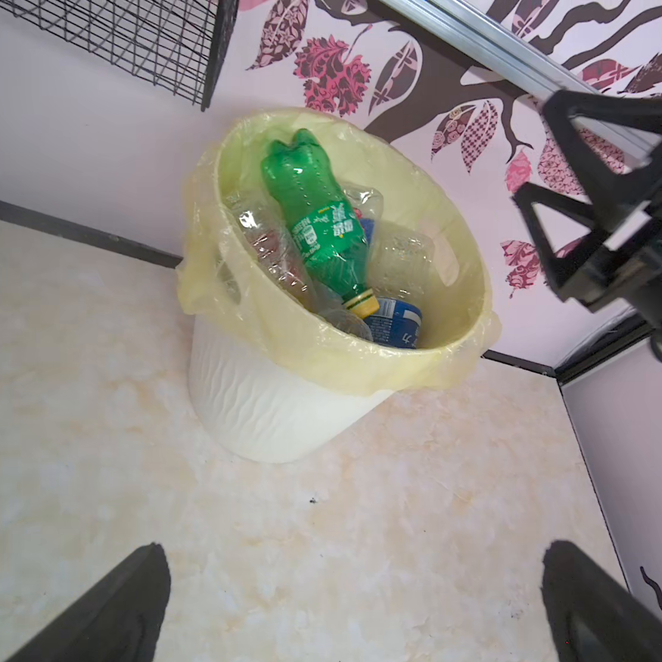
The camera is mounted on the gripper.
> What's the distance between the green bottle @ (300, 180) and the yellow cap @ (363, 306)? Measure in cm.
About 11.7 cm.
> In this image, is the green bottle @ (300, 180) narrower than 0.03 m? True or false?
False.
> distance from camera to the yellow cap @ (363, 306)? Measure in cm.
About 35.7 cm.
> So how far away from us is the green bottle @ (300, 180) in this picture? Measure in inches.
About 13.7 in.
